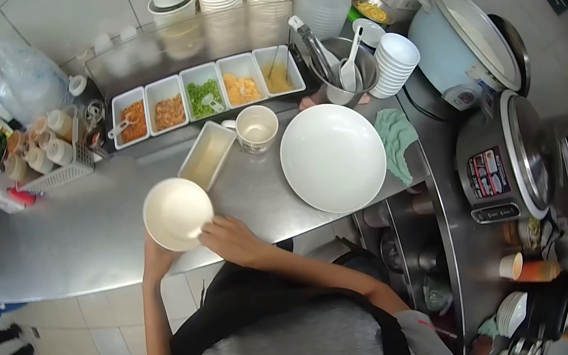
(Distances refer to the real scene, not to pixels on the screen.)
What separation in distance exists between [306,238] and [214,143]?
971mm

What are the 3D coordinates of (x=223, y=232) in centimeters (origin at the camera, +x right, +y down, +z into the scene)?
(-10.1, 9.3, 40.0)

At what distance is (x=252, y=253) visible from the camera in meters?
0.381

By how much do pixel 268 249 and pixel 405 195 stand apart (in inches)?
32.53

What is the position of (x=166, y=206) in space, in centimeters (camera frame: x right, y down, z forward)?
(-23.3, 5.9, 44.6)

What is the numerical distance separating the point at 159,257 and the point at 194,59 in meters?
0.501

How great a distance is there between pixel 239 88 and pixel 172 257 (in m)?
0.404

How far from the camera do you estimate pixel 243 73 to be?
1.872 ft

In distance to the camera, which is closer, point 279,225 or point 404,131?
point 279,225

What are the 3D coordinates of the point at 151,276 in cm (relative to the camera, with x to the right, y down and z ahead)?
(-24.6, 18.6, 38.3)

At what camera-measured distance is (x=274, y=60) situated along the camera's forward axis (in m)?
0.552

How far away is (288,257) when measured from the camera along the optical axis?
1.246 ft

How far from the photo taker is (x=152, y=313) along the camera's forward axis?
1.167 ft

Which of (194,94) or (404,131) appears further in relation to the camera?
(404,131)

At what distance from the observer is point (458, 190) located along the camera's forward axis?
61.0cm

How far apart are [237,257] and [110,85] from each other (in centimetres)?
50.2

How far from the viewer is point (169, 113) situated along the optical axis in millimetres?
501

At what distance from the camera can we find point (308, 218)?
1.808ft

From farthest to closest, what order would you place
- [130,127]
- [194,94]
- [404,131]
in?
1. [404,131]
2. [194,94]
3. [130,127]

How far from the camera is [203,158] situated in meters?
0.540

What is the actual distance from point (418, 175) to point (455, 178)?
0.155m

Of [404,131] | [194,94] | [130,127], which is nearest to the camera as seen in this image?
[130,127]
